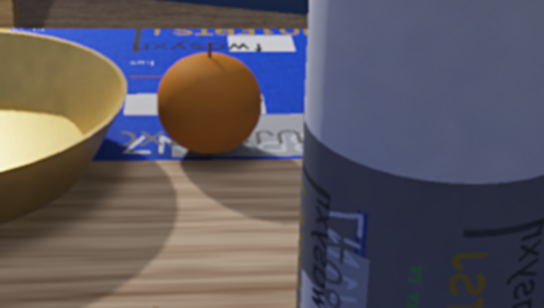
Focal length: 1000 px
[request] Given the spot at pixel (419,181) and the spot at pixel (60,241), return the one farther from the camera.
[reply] the spot at pixel (60,241)
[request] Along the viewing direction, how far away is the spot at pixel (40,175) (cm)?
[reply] 54.0 cm
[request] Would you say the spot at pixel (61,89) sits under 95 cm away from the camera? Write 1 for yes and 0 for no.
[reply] 1
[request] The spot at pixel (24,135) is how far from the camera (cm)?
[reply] 64.7 cm
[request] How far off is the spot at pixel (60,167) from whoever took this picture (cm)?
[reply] 55.0 cm
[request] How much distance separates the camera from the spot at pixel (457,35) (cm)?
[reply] 26.0 cm
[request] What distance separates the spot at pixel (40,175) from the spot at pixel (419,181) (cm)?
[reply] 30.9 cm
